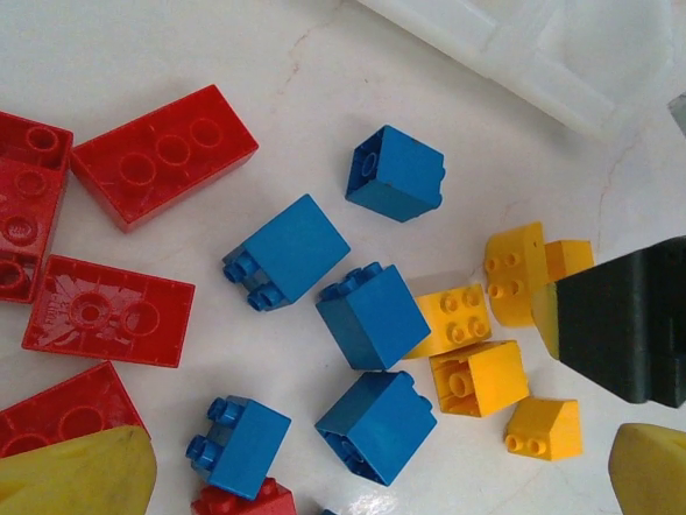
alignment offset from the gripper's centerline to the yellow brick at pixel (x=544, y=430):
Right: 4 in, then down: 5 in
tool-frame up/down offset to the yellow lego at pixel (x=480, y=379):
Down: 3 in
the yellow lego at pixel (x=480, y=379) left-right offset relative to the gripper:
Right: 2 in
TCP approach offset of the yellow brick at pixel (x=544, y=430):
5 in
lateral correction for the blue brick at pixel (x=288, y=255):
Left
